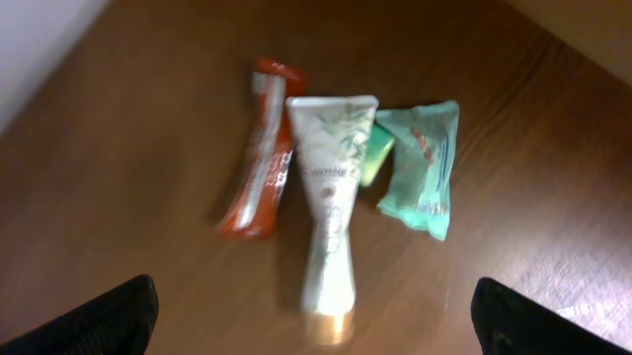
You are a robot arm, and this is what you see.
In camera coordinates, the surface at column 74, row 178 has a depth of 13.4 in.
From the camera, the surface at column 45, row 64 is more distant than the surface at column 341, row 253 by 2.9 in.
The surface at column 148, row 102 appears at a camera distance of 13.5 in.
In this image, the depth of the surface at column 557, row 249 is roughly 12.0 in.
The surface at column 369, row 337 sits 12.2 in from the camera.
